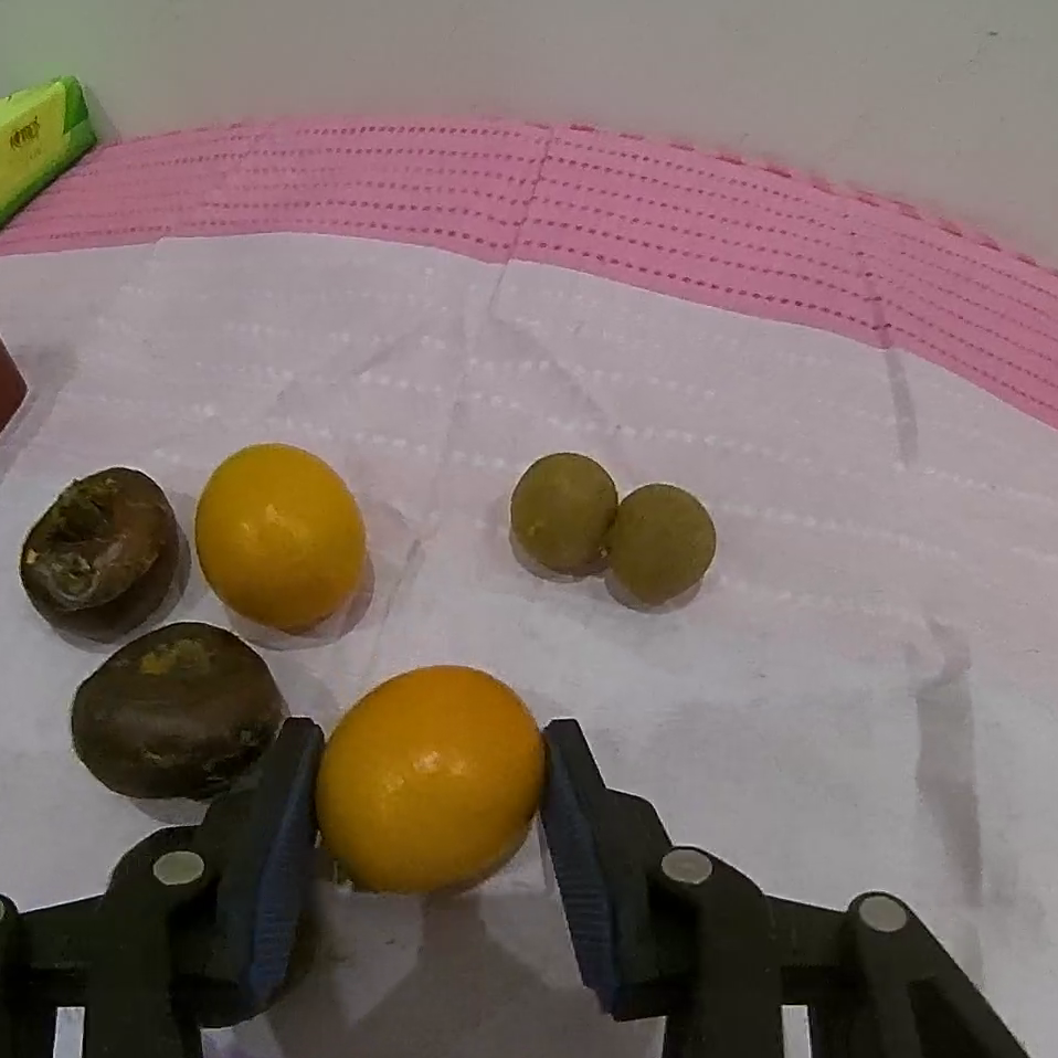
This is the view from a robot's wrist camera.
- Would a robot that believes the dark brown fruit at (177, 708) is further left than the orange fruit at (429, 778) in this view be mistaken? Format: JSON
- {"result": "no"}
- When swapping the dark brown fruit at (177, 708) and the orange fruit at (429, 778), which object travels toward the left of the frame: the dark brown fruit at (177, 708) or the orange fruit at (429, 778)? Format: JSON
- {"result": "the orange fruit"}
